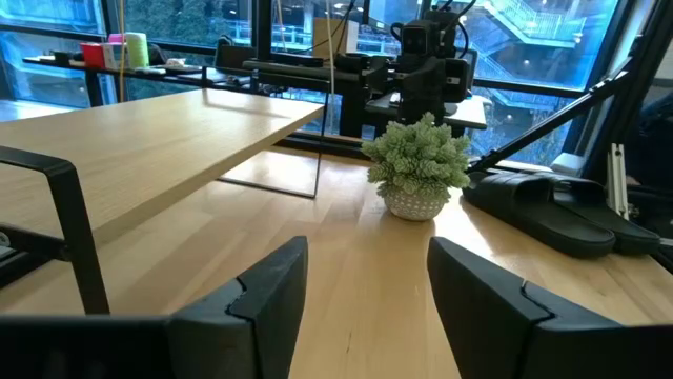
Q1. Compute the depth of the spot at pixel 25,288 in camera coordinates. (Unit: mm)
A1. around 306 millimeters

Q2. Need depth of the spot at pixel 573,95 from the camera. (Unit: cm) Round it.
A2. around 274 centimeters

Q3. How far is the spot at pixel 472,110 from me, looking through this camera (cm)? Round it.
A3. around 116 centimeters

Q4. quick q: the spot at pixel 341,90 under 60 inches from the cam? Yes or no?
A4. yes

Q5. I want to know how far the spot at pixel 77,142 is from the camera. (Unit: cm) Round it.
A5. around 26 centimeters

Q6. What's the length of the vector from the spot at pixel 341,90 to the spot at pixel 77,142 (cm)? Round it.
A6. around 94 centimeters

